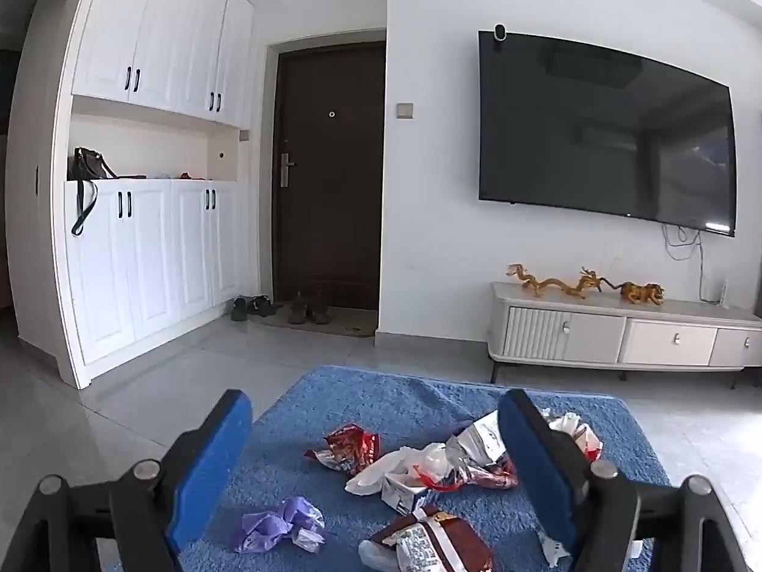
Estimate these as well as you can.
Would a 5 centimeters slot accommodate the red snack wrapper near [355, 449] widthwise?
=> No.
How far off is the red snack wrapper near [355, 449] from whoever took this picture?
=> The depth is 0.407 meters.
